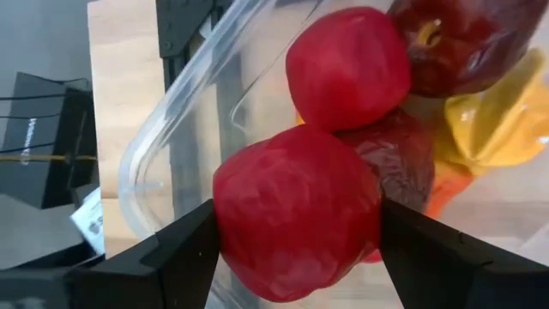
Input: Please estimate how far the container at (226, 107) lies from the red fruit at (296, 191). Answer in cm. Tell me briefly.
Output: About 22.2 centimetres.
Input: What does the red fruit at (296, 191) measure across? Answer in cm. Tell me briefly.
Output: Maybe 6.0 centimetres.
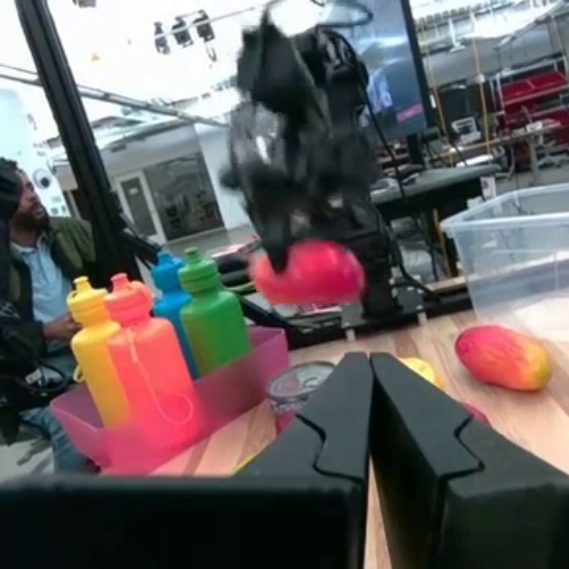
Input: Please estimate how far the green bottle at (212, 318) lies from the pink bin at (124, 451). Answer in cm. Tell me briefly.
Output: About 16.8 centimetres.
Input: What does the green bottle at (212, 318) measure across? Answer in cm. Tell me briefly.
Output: Maybe 6.7 centimetres.
